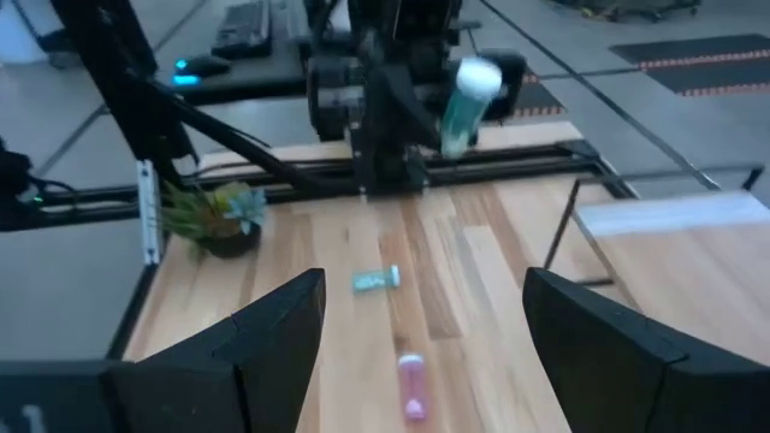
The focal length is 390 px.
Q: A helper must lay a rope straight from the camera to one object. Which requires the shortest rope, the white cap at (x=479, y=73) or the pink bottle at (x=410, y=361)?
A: the white cap
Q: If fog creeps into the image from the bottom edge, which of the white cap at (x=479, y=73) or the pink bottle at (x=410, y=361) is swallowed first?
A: the pink bottle
